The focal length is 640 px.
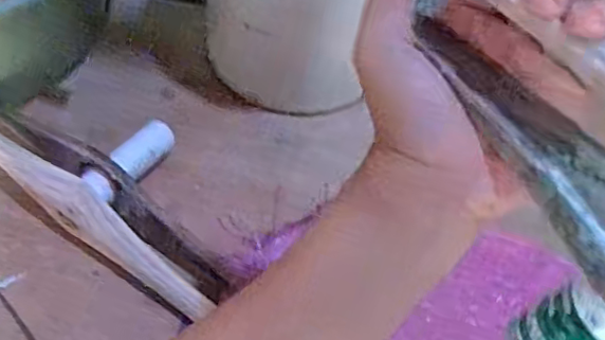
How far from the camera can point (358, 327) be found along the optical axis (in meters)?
0.305

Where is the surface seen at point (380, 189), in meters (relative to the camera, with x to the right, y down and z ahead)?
(0.030, 0.008, 0.290)

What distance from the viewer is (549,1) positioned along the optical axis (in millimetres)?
251

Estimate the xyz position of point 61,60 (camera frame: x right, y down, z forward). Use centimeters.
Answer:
(-27.4, -12.5, 68.8)

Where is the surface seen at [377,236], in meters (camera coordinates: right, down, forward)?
(0.029, 0.028, 0.294)

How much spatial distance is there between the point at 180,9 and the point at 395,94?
51.8 centimetres

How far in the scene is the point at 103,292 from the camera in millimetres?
549

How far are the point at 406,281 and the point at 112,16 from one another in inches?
21.34

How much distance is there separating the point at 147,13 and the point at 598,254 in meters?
0.596

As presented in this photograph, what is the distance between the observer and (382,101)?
0.294 m

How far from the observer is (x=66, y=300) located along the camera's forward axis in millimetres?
532

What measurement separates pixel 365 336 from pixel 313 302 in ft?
0.098

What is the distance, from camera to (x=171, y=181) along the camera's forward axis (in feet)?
2.040

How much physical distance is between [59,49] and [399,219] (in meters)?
0.527

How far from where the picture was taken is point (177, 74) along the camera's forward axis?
0.761m

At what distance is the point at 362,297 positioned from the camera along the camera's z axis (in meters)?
0.301

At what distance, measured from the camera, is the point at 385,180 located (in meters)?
0.290
